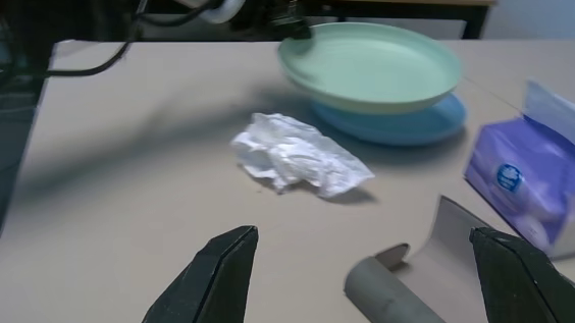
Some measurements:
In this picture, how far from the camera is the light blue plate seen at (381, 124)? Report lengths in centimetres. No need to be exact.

approx. 43 centimetres

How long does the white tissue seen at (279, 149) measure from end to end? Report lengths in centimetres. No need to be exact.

approx. 10 centimetres

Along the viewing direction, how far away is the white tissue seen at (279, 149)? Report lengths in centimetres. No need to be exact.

approx. 34 centimetres

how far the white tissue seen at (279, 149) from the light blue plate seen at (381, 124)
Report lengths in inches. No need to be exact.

approx. 6 inches

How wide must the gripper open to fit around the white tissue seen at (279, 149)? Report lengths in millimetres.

approx. 62 millimetres

